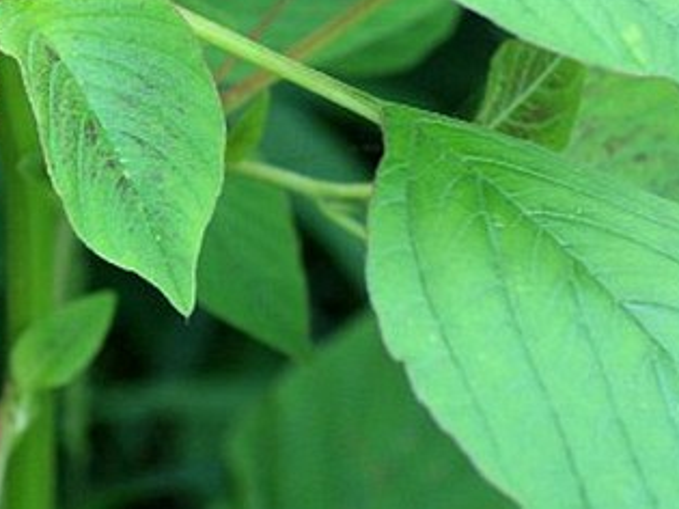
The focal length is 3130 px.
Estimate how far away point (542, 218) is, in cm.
74.6
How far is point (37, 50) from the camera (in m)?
0.72
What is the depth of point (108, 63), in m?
0.72
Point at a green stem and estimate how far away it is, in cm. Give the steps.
Pixel: (285, 67)
Opposite edges: (175, 9), (384, 117)
Apparent size = √((384 - 175)² + (117 - 9)²) = 235 px
Physical size ≈ 5.9 cm
Depth = focal length · physical size / apparent size = 3130 · 5.9 / 235 = 78.6 cm
